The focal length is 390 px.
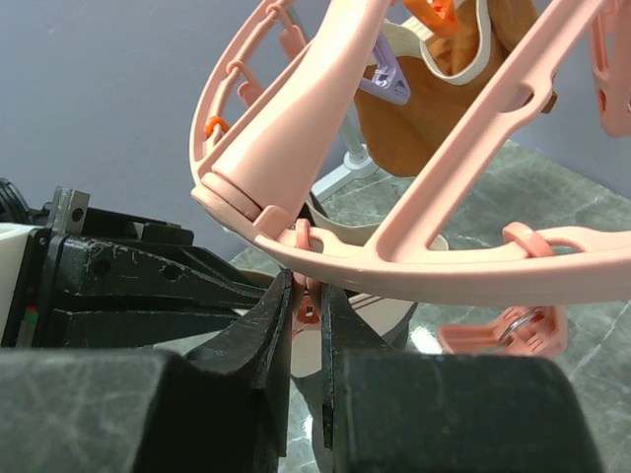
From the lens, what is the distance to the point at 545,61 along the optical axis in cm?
11.3

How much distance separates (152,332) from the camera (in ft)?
0.581

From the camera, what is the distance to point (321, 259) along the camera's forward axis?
0.109 meters

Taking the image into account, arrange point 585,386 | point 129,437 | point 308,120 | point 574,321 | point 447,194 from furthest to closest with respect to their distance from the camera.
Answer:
point 574,321, point 585,386, point 308,120, point 447,194, point 129,437

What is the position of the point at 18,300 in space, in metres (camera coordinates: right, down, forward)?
(-0.118, 0.025, 0.148)

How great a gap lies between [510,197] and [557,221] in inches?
2.73

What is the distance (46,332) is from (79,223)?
46 millimetres

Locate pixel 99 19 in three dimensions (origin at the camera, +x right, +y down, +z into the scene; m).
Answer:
(-0.257, -0.248, 0.440)

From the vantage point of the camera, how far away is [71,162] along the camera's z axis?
1.666ft

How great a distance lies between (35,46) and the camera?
42.7 cm

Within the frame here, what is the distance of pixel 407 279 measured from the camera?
0.097 meters

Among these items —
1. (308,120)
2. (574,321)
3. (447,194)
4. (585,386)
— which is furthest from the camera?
(574,321)

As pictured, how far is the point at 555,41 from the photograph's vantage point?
0.378 ft

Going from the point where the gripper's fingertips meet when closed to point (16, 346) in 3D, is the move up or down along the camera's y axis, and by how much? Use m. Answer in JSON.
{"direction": "down", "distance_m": 0.025}

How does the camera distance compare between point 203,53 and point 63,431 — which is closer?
point 63,431

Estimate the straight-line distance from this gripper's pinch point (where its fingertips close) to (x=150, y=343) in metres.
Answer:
0.086

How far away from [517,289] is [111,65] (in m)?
0.534

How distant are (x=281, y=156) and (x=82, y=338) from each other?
0.107 m

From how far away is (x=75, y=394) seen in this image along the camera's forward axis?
0.104 ft

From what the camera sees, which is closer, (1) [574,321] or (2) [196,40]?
(1) [574,321]

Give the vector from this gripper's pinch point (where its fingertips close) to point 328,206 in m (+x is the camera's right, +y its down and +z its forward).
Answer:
(0.015, -0.068, 0.527)

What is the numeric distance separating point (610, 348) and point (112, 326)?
1.498ft

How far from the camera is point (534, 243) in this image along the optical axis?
8.6 cm

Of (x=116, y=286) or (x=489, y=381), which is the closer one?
(x=489, y=381)

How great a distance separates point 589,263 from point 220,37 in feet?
1.780

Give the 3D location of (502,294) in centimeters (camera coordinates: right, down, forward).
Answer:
(4.3, 1.4, 9.2)

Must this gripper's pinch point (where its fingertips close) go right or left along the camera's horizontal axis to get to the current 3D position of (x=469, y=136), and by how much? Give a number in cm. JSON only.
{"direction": "right", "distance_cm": 4.7}
